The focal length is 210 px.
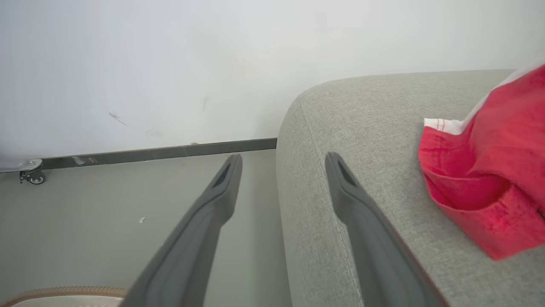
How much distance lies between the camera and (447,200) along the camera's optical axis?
132 mm

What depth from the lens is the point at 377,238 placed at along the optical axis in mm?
66

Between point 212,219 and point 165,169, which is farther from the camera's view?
point 165,169

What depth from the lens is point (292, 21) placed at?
18.81 inches

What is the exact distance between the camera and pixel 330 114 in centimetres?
26.5

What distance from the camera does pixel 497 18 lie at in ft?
1.627

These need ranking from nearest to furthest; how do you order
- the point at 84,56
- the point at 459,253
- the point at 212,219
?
the point at 212,219 → the point at 459,253 → the point at 84,56

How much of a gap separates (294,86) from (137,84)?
16.20 inches

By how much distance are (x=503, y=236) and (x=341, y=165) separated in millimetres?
101

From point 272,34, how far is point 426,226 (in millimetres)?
490

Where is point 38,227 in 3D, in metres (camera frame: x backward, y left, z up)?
(-0.528, 0.617, -0.198)

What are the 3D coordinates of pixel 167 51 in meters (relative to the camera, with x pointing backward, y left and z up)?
(-0.495, 0.248, 0.239)

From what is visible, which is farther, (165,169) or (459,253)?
(165,169)

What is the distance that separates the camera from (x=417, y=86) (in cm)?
27.7

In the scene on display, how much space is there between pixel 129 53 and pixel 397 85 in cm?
56.5

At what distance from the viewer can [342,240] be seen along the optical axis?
0.538ft

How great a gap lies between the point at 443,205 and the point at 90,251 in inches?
26.45

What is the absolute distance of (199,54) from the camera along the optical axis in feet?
1.661

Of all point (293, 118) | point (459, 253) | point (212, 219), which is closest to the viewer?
point (212, 219)

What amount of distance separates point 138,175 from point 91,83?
28.4 cm

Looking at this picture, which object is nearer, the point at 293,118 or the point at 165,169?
the point at 293,118

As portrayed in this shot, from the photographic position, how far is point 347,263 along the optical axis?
15.4cm

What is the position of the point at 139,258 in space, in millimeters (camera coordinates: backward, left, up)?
(-471, 299, -240)
